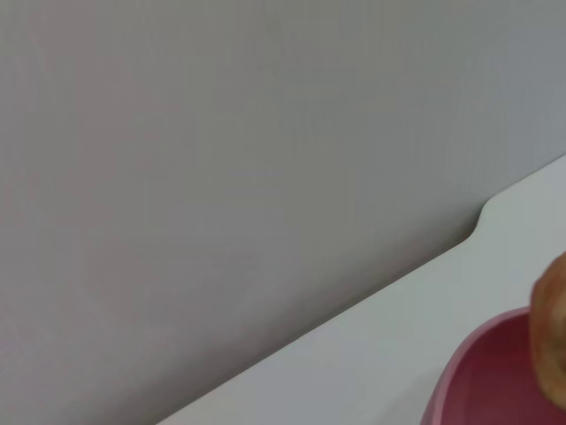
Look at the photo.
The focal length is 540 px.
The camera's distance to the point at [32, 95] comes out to 9.2 inches.
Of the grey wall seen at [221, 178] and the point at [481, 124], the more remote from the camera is the point at [481, 124].
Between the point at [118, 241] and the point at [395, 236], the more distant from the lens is the point at [395, 236].
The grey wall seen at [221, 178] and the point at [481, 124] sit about 8.6 inches from each other.
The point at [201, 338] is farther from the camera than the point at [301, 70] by 2.7 inches.
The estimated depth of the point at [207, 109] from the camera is 11.0 inches.
